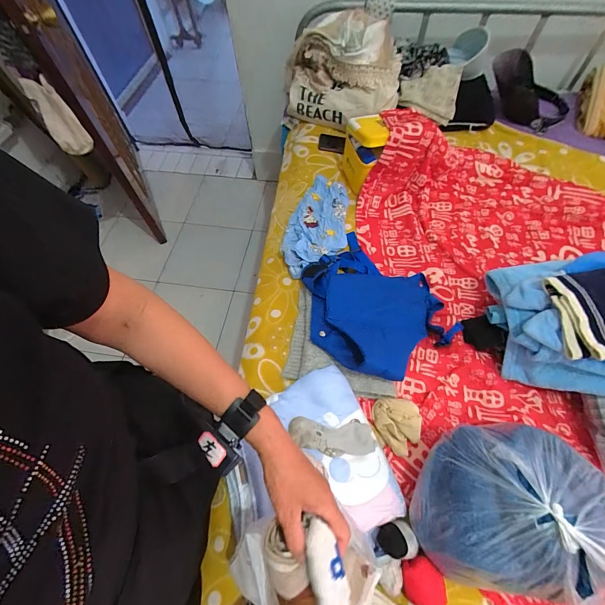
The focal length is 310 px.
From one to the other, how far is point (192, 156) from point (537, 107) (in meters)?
1.669

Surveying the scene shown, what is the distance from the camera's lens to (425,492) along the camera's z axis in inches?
19.89

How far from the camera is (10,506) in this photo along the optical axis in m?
0.171

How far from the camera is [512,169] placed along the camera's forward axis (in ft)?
3.086

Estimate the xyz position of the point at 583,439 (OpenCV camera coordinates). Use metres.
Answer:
(0.545, 0.267, 0.594)

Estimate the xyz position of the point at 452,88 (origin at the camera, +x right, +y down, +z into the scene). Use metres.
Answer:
(0.470, -0.672, 0.959)

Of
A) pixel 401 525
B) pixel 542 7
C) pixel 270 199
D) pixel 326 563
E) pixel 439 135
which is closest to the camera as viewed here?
pixel 326 563

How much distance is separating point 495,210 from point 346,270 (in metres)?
0.488

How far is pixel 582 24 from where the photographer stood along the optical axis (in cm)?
102.0

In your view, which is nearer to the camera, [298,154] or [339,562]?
[339,562]

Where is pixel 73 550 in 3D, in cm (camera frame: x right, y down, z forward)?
(-14.8, 16.1, 19.8)

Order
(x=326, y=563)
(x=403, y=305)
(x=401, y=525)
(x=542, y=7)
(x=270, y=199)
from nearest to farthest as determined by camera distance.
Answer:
1. (x=326, y=563)
2. (x=401, y=525)
3. (x=403, y=305)
4. (x=542, y=7)
5. (x=270, y=199)

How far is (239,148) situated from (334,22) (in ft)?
2.825

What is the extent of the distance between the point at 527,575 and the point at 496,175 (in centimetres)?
96.7

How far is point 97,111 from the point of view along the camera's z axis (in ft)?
3.659

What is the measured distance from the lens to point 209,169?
185.3cm

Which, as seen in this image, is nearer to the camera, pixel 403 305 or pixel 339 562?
pixel 339 562

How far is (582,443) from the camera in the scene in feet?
1.934

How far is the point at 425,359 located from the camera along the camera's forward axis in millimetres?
693

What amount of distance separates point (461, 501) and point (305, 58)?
1213 millimetres

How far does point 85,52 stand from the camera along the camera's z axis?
1388 millimetres

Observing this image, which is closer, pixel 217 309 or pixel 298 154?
pixel 298 154

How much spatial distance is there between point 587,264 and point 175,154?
197.6 centimetres
